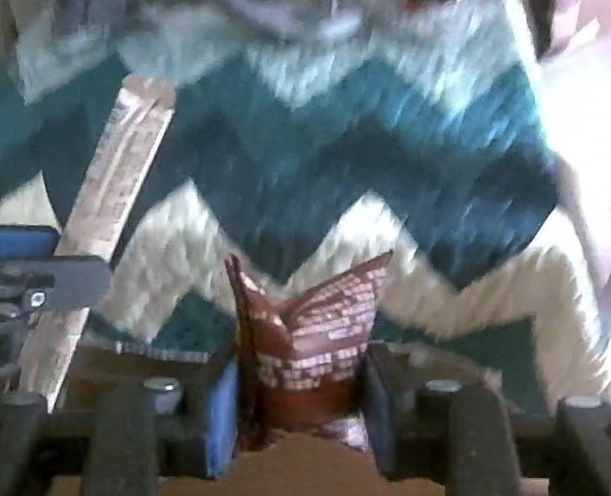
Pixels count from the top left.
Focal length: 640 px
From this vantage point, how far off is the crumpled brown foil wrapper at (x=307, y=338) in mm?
124 millimeters

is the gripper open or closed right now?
closed on an object

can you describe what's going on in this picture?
a gripper at the bottom is holding a crumpled reddish-brown wrapper with pale printing on it. behind it is a zigzag-patterned blanket in teal, dark blue and cream. a long, thin printed carton or strip lies on the left.

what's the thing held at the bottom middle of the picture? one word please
wrapper

